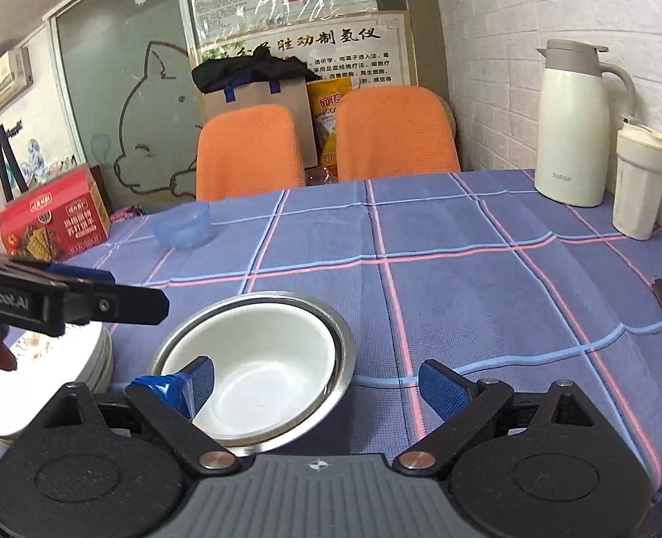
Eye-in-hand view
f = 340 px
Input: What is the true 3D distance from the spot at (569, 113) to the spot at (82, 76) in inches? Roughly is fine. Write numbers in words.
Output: Eighty-one inches
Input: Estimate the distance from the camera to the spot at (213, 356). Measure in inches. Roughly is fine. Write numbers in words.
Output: Ten inches
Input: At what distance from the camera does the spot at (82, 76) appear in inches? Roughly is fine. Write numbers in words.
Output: Forty-nine inches
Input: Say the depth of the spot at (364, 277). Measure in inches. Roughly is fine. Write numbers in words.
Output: Fourteen inches
